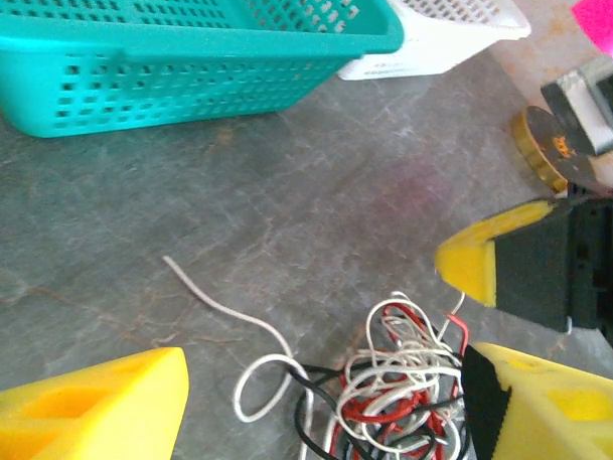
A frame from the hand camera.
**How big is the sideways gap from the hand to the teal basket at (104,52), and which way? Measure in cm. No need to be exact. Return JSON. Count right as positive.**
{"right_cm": -8}

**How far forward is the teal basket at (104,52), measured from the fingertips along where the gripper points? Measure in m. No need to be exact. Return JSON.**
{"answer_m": 0.09}

